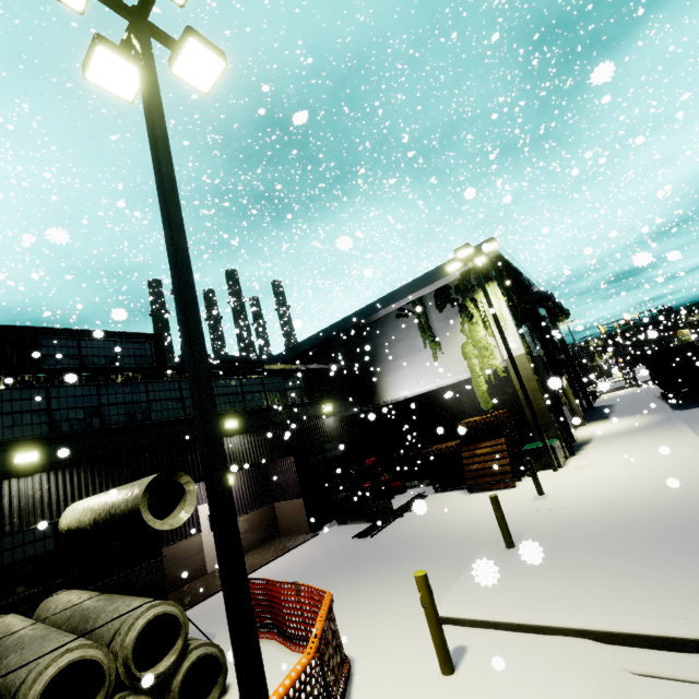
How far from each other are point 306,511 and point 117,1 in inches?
633

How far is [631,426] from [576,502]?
39.8ft

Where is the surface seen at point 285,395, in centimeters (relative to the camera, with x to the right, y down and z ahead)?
(-314, 228, 1716)

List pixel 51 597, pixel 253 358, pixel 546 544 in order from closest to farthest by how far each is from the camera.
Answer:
pixel 546 544 → pixel 51 597 → pixel 253 358

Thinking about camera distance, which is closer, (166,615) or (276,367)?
(166,615)

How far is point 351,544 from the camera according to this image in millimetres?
12336

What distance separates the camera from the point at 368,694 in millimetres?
5055

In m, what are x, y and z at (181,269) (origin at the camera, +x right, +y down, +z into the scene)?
(-1.89, -0.90, 3.94)

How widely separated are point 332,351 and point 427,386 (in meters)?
7.36

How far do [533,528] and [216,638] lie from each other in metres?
8.11

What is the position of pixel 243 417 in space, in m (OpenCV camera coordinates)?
(-4.49, 2.88, 14.74)

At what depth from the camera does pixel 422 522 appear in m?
12.5

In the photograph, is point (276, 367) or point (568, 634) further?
point (276, 367)

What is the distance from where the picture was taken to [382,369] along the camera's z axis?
70.9ft

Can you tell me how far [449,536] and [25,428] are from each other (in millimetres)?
12378

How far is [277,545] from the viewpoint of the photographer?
1476 cm

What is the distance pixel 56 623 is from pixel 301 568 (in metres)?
6.25

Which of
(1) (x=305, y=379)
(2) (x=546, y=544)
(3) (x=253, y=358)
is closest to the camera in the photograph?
(2) (x=546, y=544)

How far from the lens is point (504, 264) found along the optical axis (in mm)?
18891

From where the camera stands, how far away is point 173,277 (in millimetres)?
3959

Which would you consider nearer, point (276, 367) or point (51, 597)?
point (51, 597)

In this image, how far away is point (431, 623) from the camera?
5.12 metres

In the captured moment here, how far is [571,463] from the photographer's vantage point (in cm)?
1428
